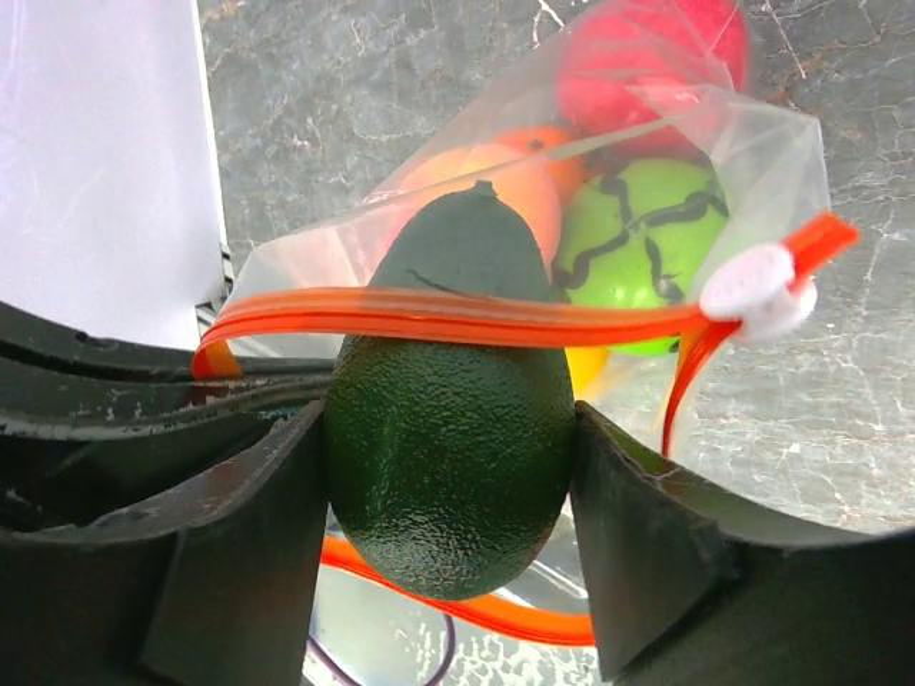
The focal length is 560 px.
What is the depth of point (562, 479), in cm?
12.7
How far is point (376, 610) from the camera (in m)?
0.64
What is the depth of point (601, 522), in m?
0.11
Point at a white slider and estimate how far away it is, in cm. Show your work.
Location: (748, 292)
Endpoints: (725, 321), (794, 270)
Span in pixels = sqrt((794 - 725)^2 + (321 - 270)^2) = 86 px
Real span ≈ 1.7 cm
Depth = focal length * real span / span in pixels = 560 * 1.7 / 86 = 11.1 cm
